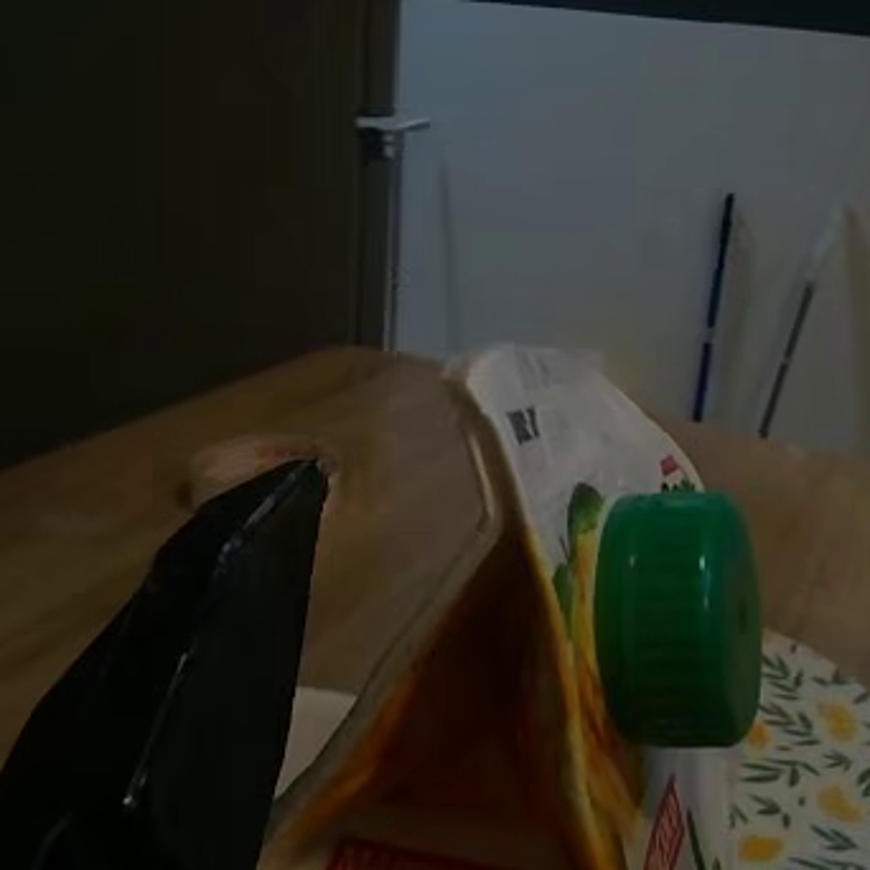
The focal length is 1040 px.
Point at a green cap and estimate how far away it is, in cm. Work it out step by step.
Pixel: (675, 581)
Edges: (677, 492), (677, 744)
Span in the image = 744 - 492 = 252 px
True span ~ 2.6 cm
Depth = focal length * true span / span in the image = 1040 * 2.6 / 252 = 10.7 cm
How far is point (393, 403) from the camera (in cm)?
81.9
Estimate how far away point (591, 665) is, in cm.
10.2
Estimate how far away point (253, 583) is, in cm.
8.5
